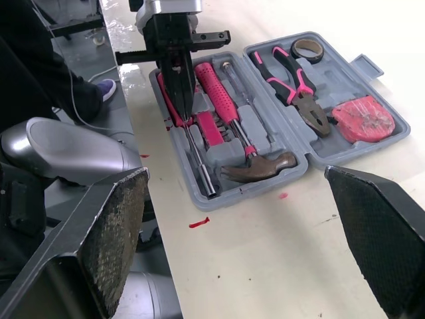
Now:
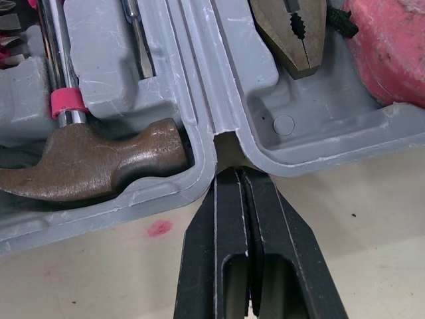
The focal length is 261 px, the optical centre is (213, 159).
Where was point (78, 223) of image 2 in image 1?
[268, 183]
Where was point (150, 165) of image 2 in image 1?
[286, 165]
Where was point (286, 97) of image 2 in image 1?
[319, 145]
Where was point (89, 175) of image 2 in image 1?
[268, 169]
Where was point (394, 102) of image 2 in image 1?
[356, 141]
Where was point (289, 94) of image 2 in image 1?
[320, 144]
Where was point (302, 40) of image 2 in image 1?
[322, 125]
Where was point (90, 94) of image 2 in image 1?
[259, 147]
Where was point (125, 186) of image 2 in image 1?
[279, 171]
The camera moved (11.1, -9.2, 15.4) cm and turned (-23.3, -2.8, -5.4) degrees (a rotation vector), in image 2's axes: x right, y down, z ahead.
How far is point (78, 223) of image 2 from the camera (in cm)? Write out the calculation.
Same point in image 1: (268, 183)
Lens distortion: small
Corrected for the turn = (268, 183) rotated by (23.3, 2.8, 5.4) degrees = (287, 80)
Parallax in x = 287 - 78 = 209 px
Pixels from centre = 287 - 213 = 74 px
Depth = (focal length · move right - pixels from centre · move ahead) / parallax = (261 · 11.1 - 74 · 15.4) / 209 = (2897.1 - 1139.6) / 209 = 1757.5 / 209 = 8.4 cm
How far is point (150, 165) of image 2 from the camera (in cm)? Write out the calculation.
Same point in image 1: (286, 165)
Lens distortion: small
Corrected for the turn = (286, 165) rotated by (23.3, 2.8, 5.4) degrees = (310, 61)
Parallax in x = 310 - 150 = 160 px
Pixels from centre = 310 - 213 = 97 px
Depth = (focal length · move right - pixels from centre · move ahead) / parallax = (261 · 11.1 - 97 · 15.4) / 160 = (2897.1 - 1493.8) / 160 = 1403.3 / 160 = 8.8 cm
